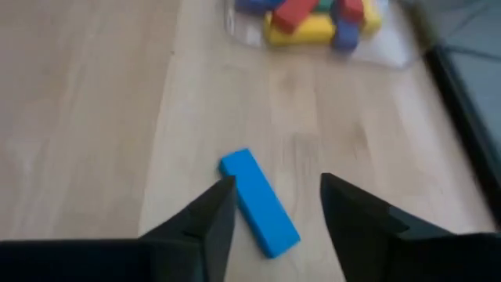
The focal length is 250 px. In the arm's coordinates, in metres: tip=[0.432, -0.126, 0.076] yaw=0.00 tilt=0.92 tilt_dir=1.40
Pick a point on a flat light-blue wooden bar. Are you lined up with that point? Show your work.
Flat light-blue wooden bar: at (258, 203)
Where the gripper would land if it went straight down: (244, 225)
Gap right in the picture ≈ 0.008 m
Gap up in the picture ≈ 0.014 m
Picture right, in the arm's axes = (cos(yaw), sin(yaw)) = (cos(0.00), sin(0.00)) = (1.000, 0.000)
Picture up, in the arm's axes = (-sin(yaw), cos(yaw)) = (0.000, 1.000)
Move = gap right × picture right + gap up × picture up = 0.008 × (1.000, 0.000) + 0.014 × (0.000, 1.000) = (0.008, 0.014) m
Goal = tip + move = (0.432, -0.126) + (0.008, 0.014) = (0.440, -0.112) m
Distance to move = √(0.008² + 0.014²) = 0.016 m
Lined up (within 0.02 m)? 0.016 < 0.02, so yes
